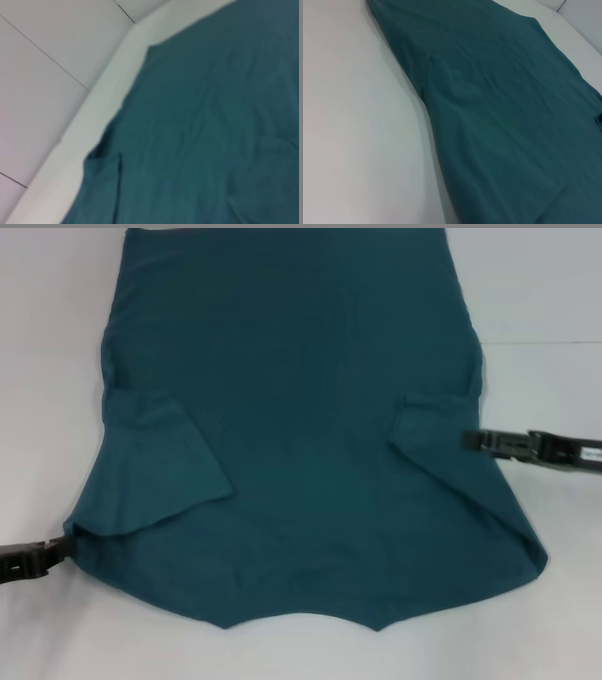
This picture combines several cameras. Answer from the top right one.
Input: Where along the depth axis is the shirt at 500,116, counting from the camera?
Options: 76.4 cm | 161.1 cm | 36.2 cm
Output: 36.2 cm
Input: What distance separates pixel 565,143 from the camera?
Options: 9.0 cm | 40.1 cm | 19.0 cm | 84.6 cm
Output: 40.1 cm
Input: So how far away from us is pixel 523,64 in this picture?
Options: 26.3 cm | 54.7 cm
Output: 54.7 cm
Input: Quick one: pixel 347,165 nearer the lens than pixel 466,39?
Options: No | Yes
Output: Yes
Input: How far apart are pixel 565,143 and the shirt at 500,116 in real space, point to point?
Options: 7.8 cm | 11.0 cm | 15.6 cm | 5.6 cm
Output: 11.0 cm
